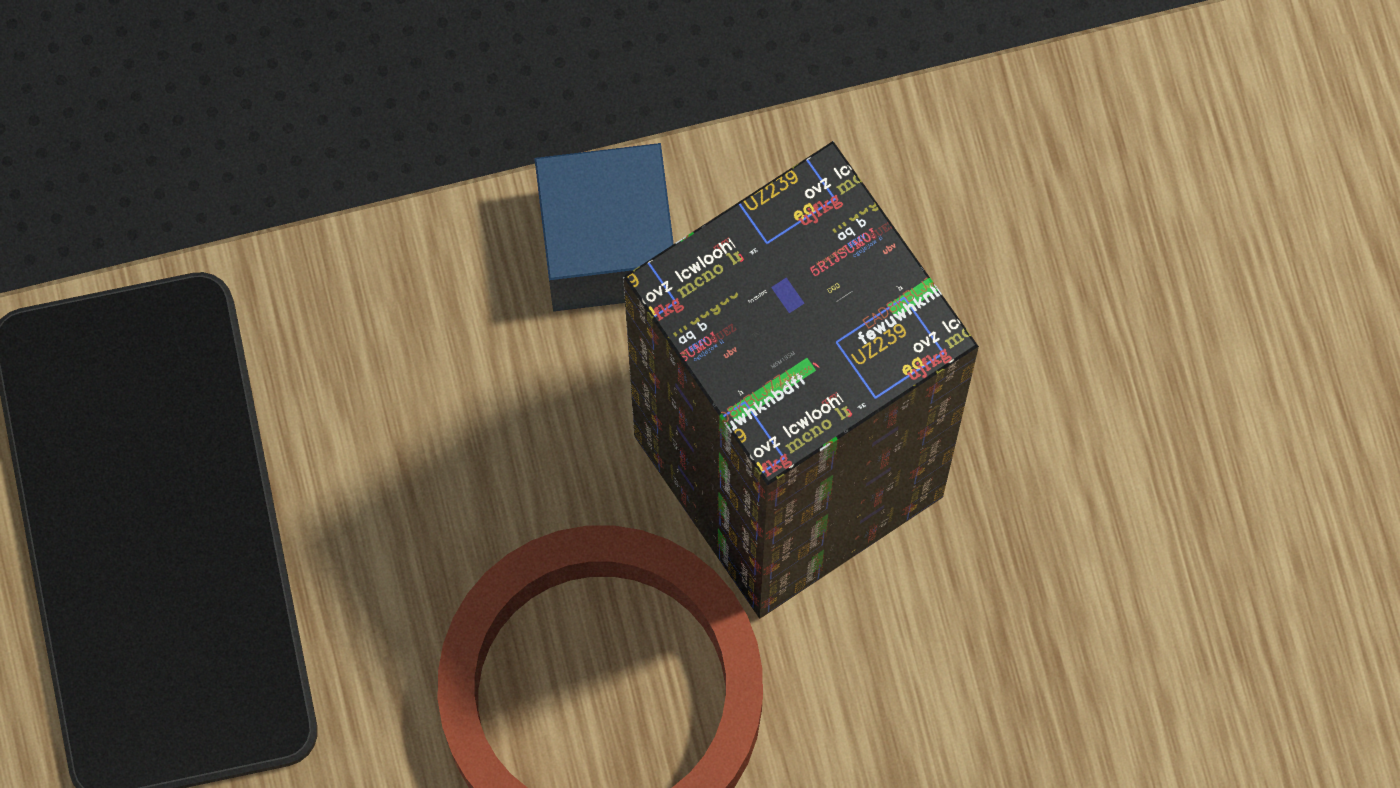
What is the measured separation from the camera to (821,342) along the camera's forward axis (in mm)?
1225

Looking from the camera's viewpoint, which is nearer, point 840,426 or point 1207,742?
point 840,426

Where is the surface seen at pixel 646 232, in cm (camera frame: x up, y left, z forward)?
(4.9, 1.6, 139.2)

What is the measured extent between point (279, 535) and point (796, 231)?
9.78 inches

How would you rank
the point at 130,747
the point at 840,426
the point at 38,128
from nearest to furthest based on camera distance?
the point at 840,426 → the point at 130,747 → the point at 38,128

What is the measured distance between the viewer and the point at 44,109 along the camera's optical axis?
2.173 m

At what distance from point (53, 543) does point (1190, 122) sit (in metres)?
0.379

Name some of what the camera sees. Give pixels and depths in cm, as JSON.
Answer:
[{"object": "phone", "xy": [154, 537], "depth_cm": 140.2}, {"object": "box", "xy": [796, 378], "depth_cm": 122.2}]

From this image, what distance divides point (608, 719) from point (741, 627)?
0.053m

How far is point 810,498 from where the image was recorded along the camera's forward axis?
127.3 cm

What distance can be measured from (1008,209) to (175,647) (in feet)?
0.963

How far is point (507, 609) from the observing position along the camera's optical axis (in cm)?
139.0

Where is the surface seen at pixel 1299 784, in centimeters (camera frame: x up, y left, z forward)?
(-11.9, -18.3, 139.2)

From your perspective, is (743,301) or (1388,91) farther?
(1388,91)

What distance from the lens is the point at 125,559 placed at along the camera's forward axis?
1400 mm

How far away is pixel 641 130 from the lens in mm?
2170

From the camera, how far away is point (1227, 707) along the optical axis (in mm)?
1397

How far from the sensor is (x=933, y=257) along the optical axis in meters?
1.431
